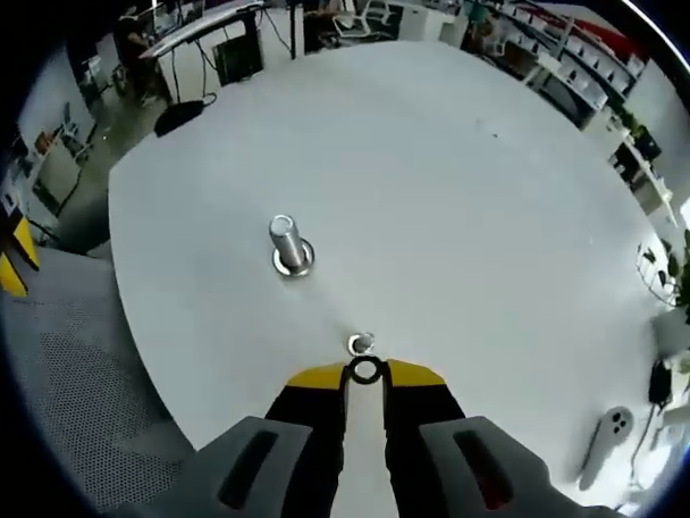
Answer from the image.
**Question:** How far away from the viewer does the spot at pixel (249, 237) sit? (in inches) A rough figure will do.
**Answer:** Approx. 9 inches

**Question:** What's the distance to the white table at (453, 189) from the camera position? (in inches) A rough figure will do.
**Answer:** Approx. 10 inches

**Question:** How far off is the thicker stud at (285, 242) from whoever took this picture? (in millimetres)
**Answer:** Approx. 163 millimetres

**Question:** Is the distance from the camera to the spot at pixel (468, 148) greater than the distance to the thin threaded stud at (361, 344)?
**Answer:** Yes

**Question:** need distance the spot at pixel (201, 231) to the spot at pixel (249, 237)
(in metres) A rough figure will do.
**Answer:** Approx. 0.06 metres

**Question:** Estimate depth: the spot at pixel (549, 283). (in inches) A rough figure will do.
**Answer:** Approx. 8 inches

